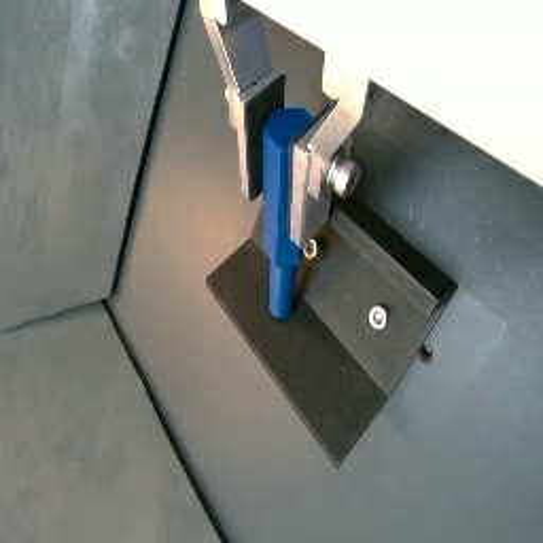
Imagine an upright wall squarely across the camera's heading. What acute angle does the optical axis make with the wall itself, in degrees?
37 deg

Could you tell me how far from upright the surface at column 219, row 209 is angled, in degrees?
90 deg

